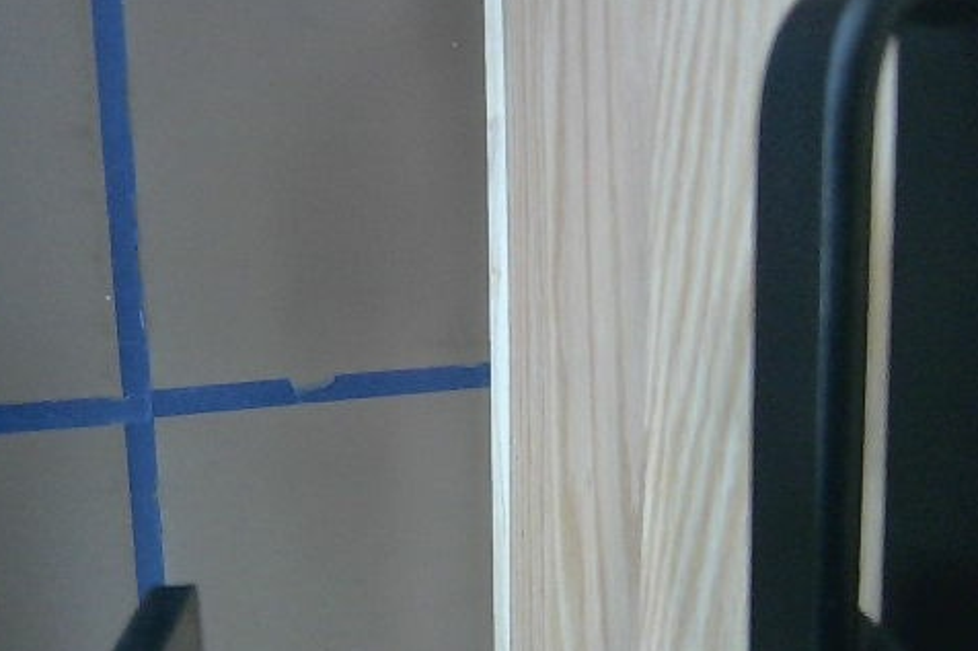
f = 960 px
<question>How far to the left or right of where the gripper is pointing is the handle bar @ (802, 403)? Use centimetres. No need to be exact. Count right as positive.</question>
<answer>4</answer>
